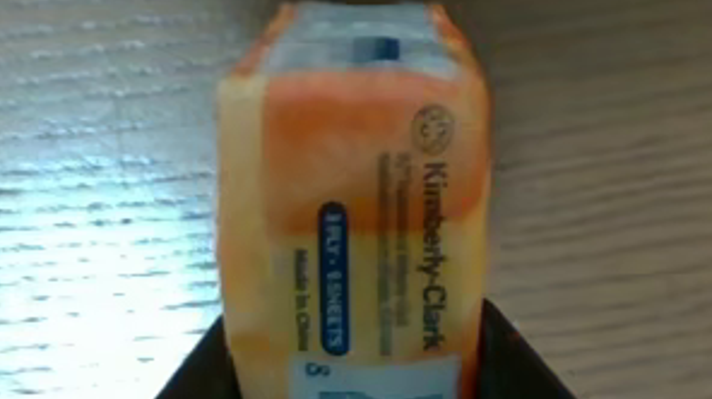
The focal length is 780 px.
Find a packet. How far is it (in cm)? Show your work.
Location: (354, 104)
Edge pixels: (220, 263), (484, 263)
Size in pixels = 484 − 220 = 264 px
Physical size ≈ 2.4 cm
Depth = focal length × physical size / size in pixels = 780 × 2.4 / 264 = 7.1 cm
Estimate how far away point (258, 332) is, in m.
0.071
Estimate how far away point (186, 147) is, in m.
0.145
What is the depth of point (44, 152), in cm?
14.4
